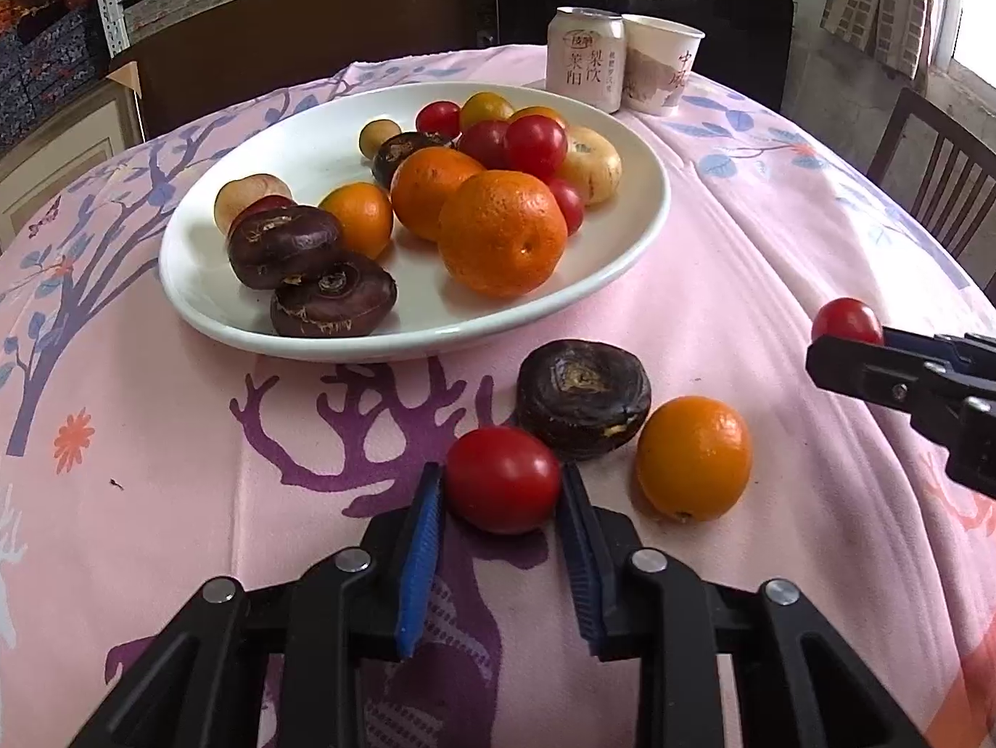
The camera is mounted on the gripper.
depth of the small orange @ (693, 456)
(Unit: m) Approximately 0.110 m.
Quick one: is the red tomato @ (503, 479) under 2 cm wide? no
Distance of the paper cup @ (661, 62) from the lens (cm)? Somewhere near 28.4 cm.
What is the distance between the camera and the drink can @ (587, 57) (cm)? That's 27.6 cm.
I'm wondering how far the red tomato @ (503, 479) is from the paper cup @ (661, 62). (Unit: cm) ~35.1 cm
